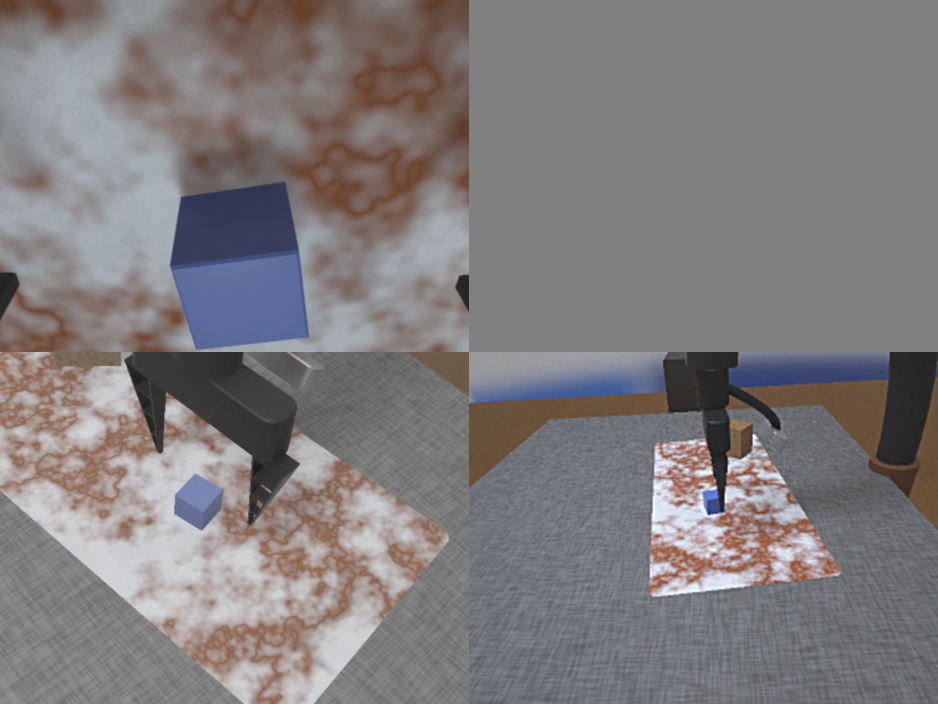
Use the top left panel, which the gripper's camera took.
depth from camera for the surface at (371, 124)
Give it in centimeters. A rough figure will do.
approx. 12 centimeters
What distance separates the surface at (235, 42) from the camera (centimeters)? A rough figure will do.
approx. 11 centimeters
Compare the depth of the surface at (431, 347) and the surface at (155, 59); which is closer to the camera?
the surface at (155, 59)
